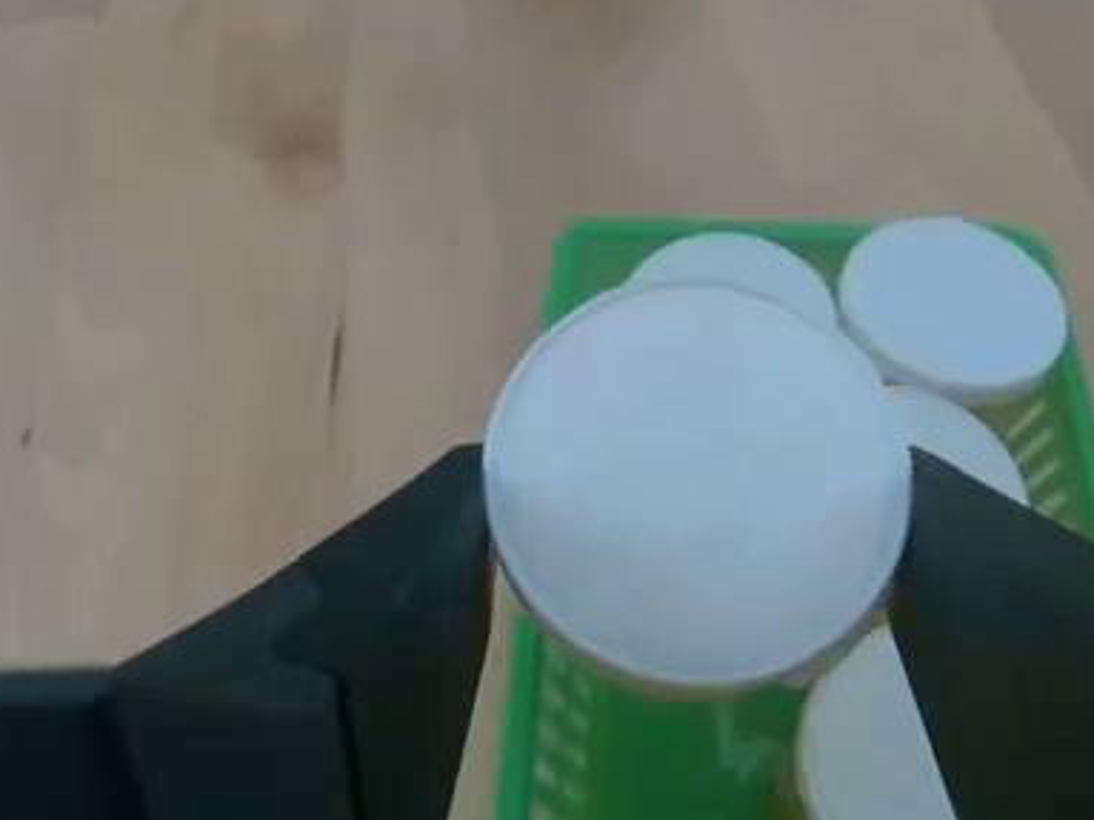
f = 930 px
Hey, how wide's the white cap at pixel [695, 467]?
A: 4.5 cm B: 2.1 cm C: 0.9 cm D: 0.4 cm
A
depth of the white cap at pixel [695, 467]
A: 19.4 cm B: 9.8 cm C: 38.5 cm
B
